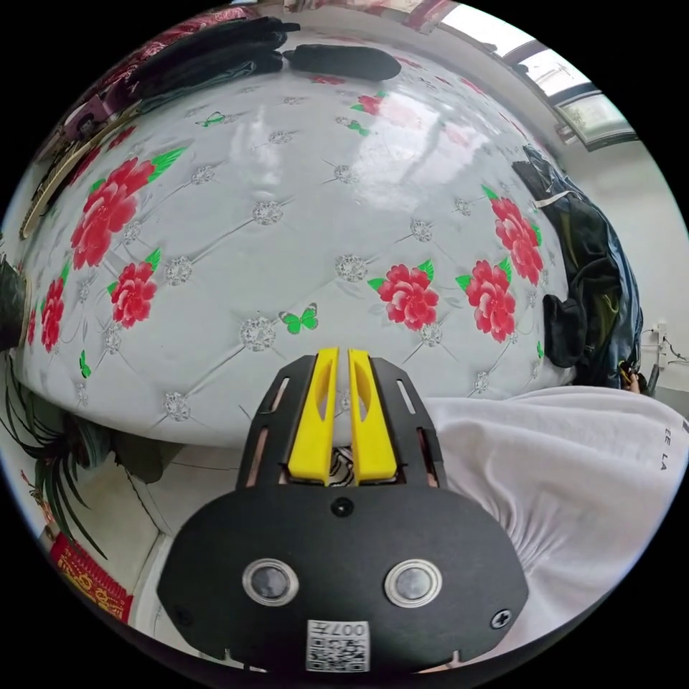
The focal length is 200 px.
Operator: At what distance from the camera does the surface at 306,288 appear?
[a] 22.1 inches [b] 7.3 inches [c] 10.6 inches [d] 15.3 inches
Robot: b
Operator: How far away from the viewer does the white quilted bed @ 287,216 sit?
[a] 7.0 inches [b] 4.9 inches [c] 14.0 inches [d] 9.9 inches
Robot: a
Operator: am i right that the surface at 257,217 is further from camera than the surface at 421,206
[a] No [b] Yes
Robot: a
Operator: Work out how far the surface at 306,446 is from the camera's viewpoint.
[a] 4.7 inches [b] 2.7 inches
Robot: b
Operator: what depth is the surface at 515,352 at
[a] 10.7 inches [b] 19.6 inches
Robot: a
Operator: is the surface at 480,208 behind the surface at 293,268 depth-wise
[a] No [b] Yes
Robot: b
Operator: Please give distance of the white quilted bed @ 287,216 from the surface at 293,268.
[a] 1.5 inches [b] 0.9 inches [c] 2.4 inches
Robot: c
